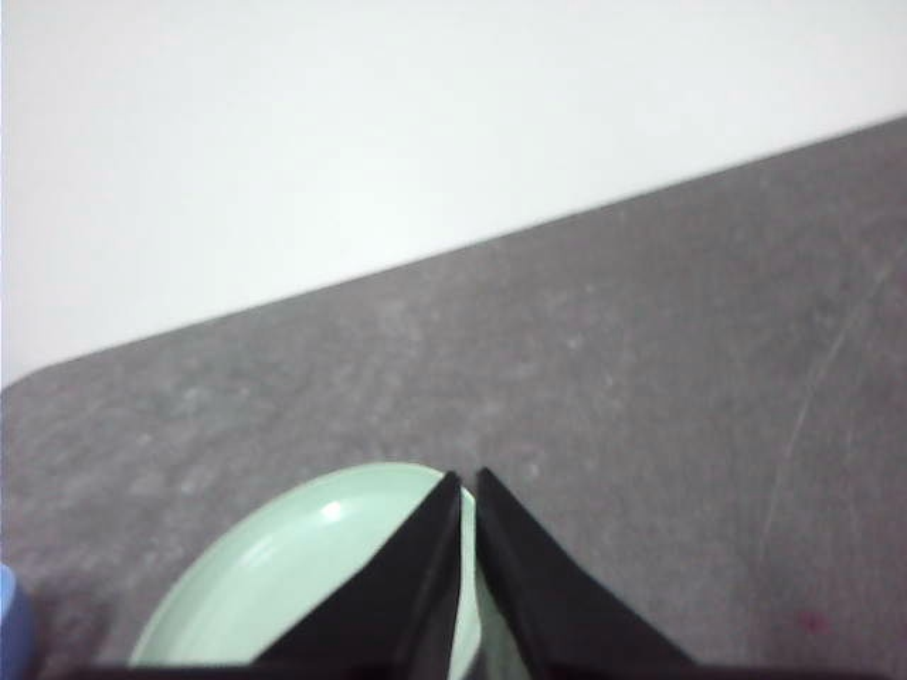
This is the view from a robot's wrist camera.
Which half of a non-mirrored copy of this photo contains the part of the blue bowl at [17, 624], left or right?
1: right
2: left
2: left
Suppose two grippers wait at opposite side edges of the image. Which one, right or left, has the longer reach to the blue bowl at [17, 624]?
1: left
2: right
2: right
The green plate at [294, 551] should sit in the middle of the final image. Trimming is not allowed, only adding canvas: which side, left or right?
1: left
2: right
1: left
